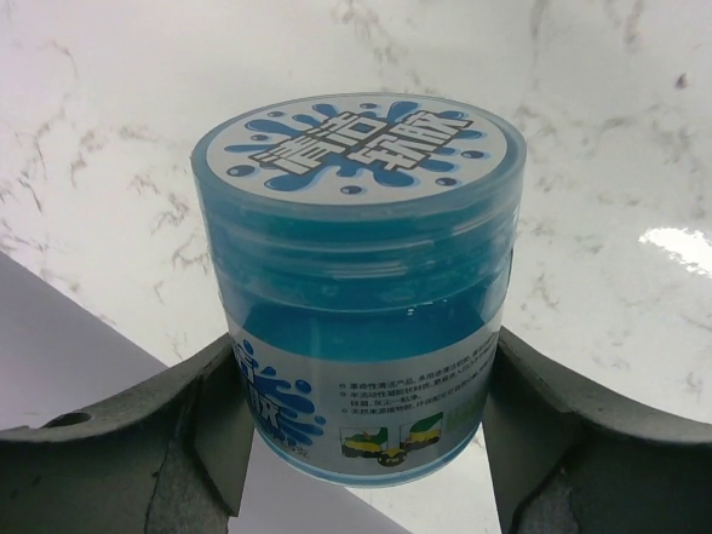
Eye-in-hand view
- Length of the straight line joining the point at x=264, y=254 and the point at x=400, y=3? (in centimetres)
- About 16.0 cm
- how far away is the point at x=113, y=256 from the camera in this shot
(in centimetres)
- About 30.3 cm
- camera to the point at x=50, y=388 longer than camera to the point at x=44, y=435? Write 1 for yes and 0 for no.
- 1
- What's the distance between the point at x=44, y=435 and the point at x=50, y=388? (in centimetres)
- About 32.2 cm
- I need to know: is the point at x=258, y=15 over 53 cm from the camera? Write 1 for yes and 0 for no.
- 0
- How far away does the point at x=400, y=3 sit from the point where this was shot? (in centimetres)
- About 19.2 cm
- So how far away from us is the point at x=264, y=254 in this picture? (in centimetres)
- About 7.7 cm
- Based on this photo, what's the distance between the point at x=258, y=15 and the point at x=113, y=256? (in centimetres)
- About 17.5 cm
